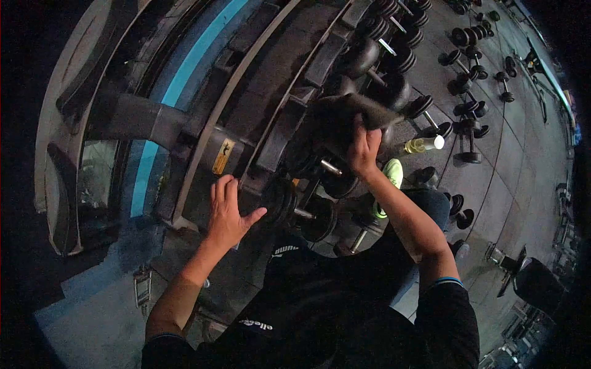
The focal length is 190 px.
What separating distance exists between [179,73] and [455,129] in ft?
5.193

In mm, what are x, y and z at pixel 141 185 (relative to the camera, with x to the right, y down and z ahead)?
(-885, -15, 830)

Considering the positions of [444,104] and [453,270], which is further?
[444,104]

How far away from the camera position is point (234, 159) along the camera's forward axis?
1.326ft

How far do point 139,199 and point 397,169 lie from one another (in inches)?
56.16

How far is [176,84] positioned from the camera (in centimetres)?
70.6

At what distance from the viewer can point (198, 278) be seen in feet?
1.027

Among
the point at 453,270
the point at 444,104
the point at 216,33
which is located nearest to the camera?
the point at 453,270

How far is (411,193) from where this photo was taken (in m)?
0.833

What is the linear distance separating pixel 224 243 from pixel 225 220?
0.154 feet

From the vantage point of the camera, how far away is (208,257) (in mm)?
330

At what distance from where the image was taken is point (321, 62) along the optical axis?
34.7 cm

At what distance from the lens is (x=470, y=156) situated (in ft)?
2.707

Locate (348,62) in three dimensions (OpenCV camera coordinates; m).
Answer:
(0.173, -0.412, 0.506)

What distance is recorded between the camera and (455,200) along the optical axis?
0.764 m

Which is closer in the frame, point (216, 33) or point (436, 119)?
point (216, 33)

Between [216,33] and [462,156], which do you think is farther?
[462,156]

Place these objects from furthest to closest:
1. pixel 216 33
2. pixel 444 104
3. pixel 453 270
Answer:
pixel 444 104 → pixel 216 33 → pixel 453 270

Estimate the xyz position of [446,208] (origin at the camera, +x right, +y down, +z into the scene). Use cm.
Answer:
(80.9, 10.9, 77.8)

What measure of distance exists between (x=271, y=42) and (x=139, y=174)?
91.3 cm

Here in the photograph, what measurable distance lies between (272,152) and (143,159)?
0.853 metres

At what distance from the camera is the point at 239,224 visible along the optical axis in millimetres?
358

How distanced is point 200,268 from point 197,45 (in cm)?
99.8
